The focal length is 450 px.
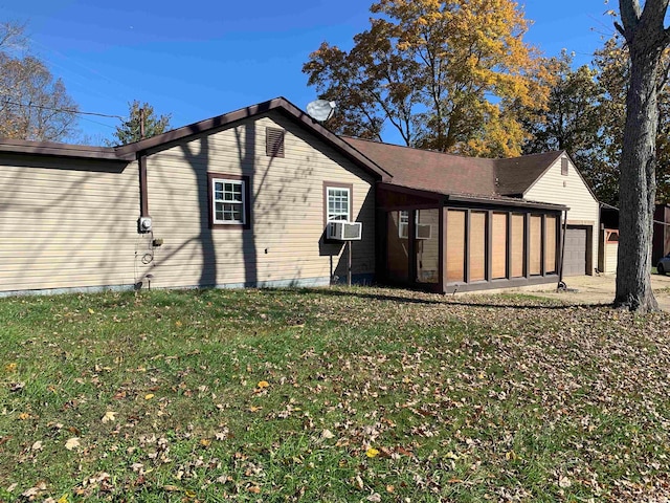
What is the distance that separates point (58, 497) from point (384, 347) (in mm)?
3932

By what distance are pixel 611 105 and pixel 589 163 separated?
4.41m

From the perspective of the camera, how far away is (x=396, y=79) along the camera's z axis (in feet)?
88.0

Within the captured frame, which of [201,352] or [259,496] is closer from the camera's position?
[259,496]

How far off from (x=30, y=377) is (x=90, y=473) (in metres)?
1.75

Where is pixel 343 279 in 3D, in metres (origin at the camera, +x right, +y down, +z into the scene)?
(0.24, 0.76, 12.41)

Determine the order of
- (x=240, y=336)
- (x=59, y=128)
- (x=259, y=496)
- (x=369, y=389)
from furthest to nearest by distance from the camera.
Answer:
(x=59, y=128)
(x=240, y=336)
(x=369, y=389)
(x=259, y=496)

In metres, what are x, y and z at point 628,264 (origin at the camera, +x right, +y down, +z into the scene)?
(5.86, 0.26, 9.05)

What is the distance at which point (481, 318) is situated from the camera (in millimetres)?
8164

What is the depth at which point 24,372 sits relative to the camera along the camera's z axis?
14.1 ft

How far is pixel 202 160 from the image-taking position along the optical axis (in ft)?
33.2

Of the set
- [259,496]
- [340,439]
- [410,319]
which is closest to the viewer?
[259,496]

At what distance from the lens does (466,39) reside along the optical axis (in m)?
23.2

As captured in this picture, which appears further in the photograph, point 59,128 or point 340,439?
point 59,128

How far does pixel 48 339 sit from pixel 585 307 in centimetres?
976

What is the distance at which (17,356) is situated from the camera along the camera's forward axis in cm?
468

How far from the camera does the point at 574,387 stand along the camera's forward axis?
16.7ft

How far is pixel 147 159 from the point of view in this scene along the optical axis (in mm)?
9453

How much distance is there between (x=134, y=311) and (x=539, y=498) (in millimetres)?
6187

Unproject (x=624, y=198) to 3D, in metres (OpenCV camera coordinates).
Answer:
(5.79, -1.06, 9.06)

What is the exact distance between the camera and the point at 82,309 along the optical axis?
7230 mm

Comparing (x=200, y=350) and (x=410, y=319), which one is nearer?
(x=200, y=350)

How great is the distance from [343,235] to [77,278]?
6.00m
